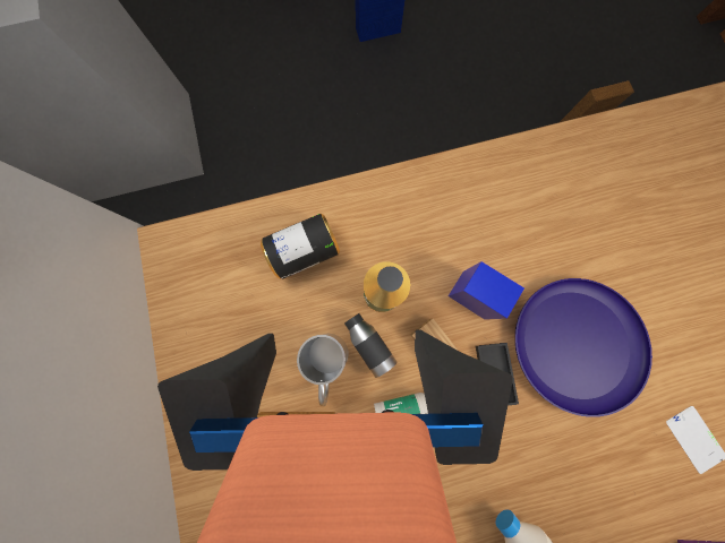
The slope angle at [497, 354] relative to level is 1 deg.
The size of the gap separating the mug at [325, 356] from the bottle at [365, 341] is 11 mm.
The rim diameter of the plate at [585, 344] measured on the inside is 212 mm.
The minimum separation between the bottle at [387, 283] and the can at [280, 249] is 64 mm.
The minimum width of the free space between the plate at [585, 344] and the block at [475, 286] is 37 mm.
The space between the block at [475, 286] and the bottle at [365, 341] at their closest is 136 mm.
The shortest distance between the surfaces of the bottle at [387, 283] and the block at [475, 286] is 82 mm.
